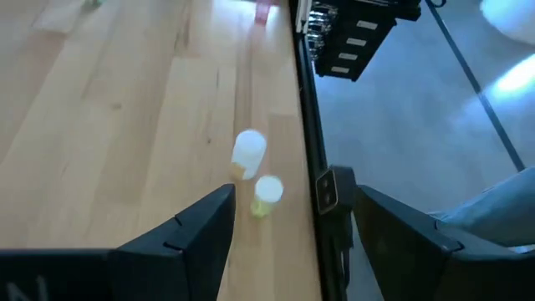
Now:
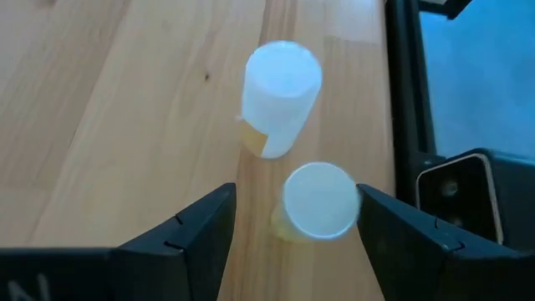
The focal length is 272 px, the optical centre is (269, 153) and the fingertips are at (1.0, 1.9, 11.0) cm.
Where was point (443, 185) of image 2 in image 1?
[323, 182]
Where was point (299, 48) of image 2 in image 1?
[257, 134]
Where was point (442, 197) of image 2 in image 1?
[323, 187]
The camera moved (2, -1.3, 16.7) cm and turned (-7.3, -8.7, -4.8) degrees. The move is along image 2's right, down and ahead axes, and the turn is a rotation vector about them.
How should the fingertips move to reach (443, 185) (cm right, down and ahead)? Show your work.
Same point in image 1: (323, 182)
Lens distortion: small
Corrected for the turn = (323, 182) rotated by (7.3, 8.7, 4.8) degrees = (366, 154)
Disparity in x = 366 - 443 = -77 px
Pixels from centre = 366 - 269 = 97 px
Depth = (focal length * move right - pixels from centre * move ahead) / disparity = (272 * 2 - 97 * 16.7) / (-77) = (544 - 1619.9) / (-77) = -1075.9 / (-77) = 14.0 cm
Right of the camera: about 9.1 cm
Down from the camera: about 1.7 cm
Offset = (right, down, depth) - fingertips = (9.1, 1.7, 14.0) - (1.0, 1.9, 11.0) = (8.1, -0.2, 3.0) cm
Between the fingers? no
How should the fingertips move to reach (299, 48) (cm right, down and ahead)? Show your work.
Same point in image 1: (257, 134)
Lens distortion: small
Corrected for the turn = (257, 134) rotated by (7.3, 8.7, 4.8) degrees = (302, 99)
Disparity in y = 99 - 48 = 51 px
Pixels from centre = 99 - 153 = -54 px
Depth = (focal length * move down - pixels from centre * move ahead) / disparity = (272 * (-1.3) - (-54) * 16.7) / 51 = (-353.6 - (-901.8)) / 51 = 548.2 / 51 = 10.7 cm
Right of the camera = (x - centre x) * depth / focal length = (299 - 269) * 10.7 / 272 = 1.2 cm
Down from the camera = (y - centre y) * depth / focal length = (48 - 153) * 10.7 / 272 = -4.1 cm
Offset = (right, down, depth) - fingertips = (1.2, -4.1, 10.7) - (1.0, 1.9, 11.0) = (0.2, -6.0, -0.3) cm
Between the fingers? no
